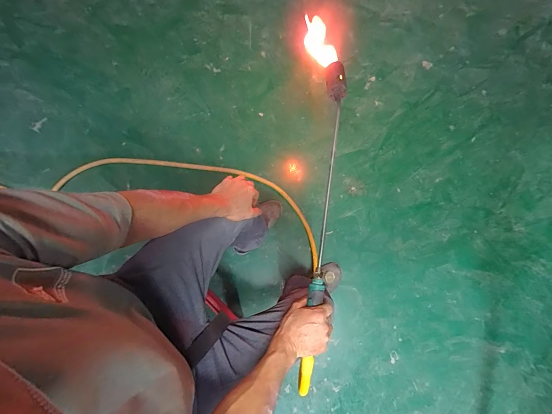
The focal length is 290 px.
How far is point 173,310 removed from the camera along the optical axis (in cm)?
52.9

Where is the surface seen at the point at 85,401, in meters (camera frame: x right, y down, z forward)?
(-0.159, 0.162, 0.240)

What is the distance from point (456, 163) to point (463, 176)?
0.191ft

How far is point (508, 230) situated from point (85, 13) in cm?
207.0

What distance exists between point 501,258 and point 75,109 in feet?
6.15

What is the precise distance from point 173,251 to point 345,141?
35.53 inches

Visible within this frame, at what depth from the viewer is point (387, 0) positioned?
141.2 cm

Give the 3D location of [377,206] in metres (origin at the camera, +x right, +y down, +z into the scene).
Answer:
(0.410, -0.002, 1.157)

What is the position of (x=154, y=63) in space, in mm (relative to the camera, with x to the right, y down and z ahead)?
(-553, -656, 1308)

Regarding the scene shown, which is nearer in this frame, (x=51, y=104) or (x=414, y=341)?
(x=414, y=341)

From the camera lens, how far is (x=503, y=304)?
1071 millimetres

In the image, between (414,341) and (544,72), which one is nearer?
(414,341)

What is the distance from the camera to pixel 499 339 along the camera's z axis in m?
1.03

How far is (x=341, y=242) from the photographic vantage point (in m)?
1.12

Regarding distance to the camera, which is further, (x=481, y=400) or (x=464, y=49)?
(x=464, y=49)

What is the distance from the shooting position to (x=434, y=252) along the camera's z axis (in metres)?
1.11

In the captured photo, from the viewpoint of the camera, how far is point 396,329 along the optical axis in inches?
41.37

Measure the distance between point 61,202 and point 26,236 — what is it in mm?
65

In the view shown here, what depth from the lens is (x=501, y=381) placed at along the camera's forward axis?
1.00 m

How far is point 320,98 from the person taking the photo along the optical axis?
127.1cm

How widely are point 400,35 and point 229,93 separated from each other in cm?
85.8

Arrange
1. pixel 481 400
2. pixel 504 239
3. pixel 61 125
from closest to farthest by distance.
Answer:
1. pixel 481 400
2. pixel 504 239
3. pixel 61 125

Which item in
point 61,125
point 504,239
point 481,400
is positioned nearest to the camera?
point 481,400
